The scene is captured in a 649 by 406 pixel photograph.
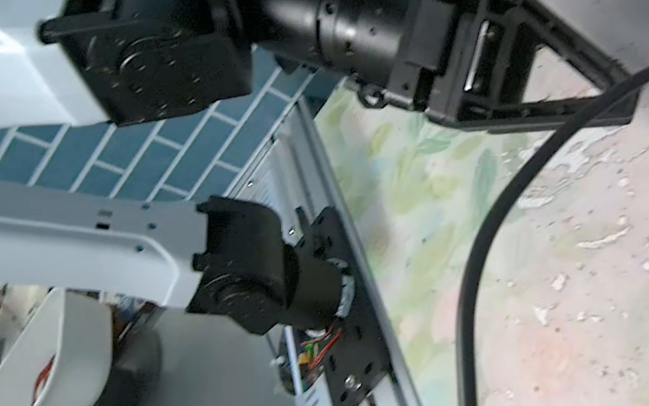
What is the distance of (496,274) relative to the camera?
0.400 meters

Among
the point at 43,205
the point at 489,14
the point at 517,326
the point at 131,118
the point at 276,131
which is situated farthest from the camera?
the point at 276,131

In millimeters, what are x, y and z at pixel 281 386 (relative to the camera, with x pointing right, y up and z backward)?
(-34, -171, -583)

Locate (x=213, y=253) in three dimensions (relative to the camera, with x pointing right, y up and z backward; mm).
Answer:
(-75, -34, -442)

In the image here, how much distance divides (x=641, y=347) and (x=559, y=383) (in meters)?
0.060

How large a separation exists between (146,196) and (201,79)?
1.812 feet

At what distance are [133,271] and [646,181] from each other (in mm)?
357

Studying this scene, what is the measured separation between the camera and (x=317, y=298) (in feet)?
1.662

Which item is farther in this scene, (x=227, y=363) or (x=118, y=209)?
(x=227, y=363)

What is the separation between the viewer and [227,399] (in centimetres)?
66.3

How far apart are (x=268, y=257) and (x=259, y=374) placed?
21.7 cm

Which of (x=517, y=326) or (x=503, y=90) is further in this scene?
(x=517, y=326)

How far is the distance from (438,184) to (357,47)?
24.0 cm

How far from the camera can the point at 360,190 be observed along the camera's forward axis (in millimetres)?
582

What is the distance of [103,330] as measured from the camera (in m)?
0.795

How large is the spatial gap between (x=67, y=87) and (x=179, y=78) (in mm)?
51

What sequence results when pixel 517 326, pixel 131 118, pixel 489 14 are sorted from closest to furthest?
1. pixel 489 14
2. pixel 131 118
3. pixel 517 326

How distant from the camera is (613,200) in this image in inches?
13.10

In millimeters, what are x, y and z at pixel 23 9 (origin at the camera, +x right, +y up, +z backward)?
(-131, 84, -289)

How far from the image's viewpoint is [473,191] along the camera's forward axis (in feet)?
1.459

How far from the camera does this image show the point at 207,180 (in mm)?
822

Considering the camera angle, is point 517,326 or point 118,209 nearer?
point 517,326

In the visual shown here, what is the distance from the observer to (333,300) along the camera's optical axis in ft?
1.688
